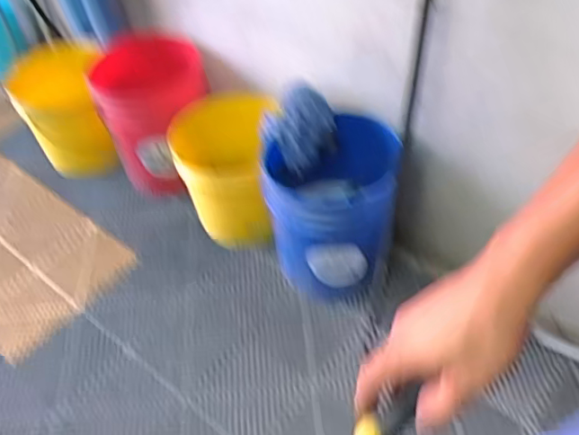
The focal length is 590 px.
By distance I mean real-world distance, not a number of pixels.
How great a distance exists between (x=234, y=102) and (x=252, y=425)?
0.739 m

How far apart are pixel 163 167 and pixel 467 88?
865mm

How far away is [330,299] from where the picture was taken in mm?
1410

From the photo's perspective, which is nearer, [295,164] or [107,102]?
[295,164]

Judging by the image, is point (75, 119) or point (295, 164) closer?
point (295, 164)

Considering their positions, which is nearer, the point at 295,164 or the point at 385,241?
the point at 385,241

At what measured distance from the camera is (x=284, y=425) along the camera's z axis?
126.1cm

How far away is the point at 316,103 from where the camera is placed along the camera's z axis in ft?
4.152

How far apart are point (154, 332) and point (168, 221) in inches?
14.28

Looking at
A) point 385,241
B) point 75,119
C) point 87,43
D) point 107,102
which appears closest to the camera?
point 385,241

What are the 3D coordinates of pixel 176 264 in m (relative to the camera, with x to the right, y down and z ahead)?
(-0.299, 0.125, 1.575)

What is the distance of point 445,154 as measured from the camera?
1271 millimetres

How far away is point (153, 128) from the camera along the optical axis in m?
1.588

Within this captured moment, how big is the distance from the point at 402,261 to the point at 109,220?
0.830 m

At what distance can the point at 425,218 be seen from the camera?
4.606 feet

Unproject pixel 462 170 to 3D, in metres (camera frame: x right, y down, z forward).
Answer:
(0.383, -0.105, 1.317)

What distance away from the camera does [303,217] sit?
1213 mm

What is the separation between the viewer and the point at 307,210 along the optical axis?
1199 millimetres

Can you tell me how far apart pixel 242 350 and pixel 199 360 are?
4.01 inches

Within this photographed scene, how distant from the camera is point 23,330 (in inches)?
58.52

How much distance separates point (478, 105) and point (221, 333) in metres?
0.769

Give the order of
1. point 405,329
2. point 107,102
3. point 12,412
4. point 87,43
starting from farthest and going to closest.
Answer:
1. point 87,43
2. point 107,102
3. point 12,412
4. point 405,329

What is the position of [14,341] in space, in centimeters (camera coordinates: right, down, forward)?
(-68.1, 30.6, 147.3)
